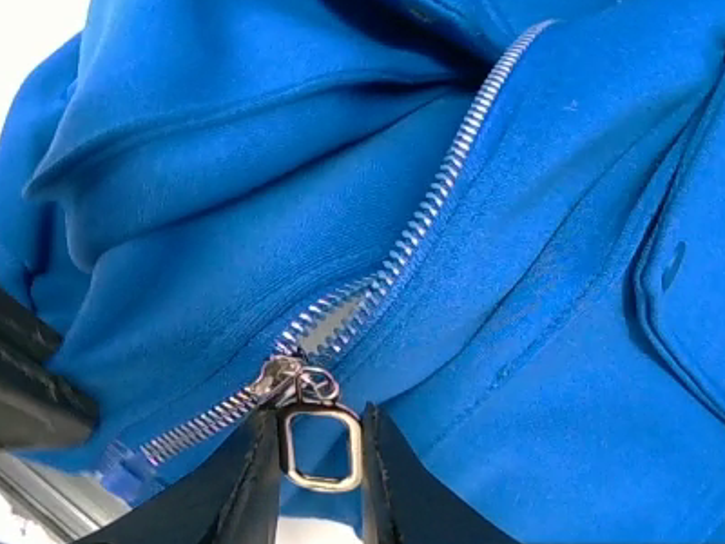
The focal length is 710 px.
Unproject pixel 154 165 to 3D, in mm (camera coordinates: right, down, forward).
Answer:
(-46, -23, 161)

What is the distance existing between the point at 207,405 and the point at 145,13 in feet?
0.308

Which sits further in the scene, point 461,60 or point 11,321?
point 461,60

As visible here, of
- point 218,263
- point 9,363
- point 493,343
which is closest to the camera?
point 9,363

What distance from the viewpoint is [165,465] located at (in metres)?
0.156

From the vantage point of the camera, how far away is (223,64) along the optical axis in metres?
0.174

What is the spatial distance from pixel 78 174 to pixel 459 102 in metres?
0.099

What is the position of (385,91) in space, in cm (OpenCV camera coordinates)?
(0.6, -4.6, 19.0)

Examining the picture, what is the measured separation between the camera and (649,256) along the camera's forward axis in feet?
0.675

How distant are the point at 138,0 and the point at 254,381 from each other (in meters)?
0.097

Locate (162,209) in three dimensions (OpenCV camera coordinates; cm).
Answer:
(-4.5, -1.4, 16.0)

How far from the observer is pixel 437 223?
149 mm

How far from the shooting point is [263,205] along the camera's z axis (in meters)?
0.166

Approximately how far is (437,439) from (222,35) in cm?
11.7

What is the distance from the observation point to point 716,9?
194 millimetres

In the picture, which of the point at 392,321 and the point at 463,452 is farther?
the point at 463,452

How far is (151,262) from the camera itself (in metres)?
0.158

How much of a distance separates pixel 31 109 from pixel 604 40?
0.728 ft

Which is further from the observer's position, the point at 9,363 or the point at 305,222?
the point at 305,222

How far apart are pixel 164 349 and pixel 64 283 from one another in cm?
15.6

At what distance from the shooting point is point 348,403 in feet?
0.485

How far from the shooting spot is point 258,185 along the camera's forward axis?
170 mm

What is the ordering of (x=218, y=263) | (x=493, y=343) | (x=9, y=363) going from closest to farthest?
1. (x=9, y=363)
2. (x=218, y=263)
3. (x=493, y=343)
